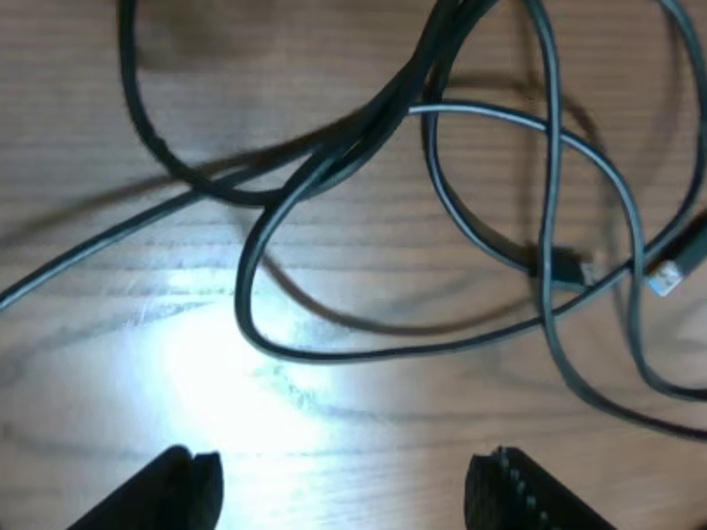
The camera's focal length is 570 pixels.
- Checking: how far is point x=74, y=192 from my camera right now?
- 0.184 metres or so.
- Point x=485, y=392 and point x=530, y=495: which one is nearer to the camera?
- Point x=530, y=495, I think.
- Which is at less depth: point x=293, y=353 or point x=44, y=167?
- Point x=44, y=167, it seems.
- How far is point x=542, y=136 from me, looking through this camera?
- Around 0.222 metres.
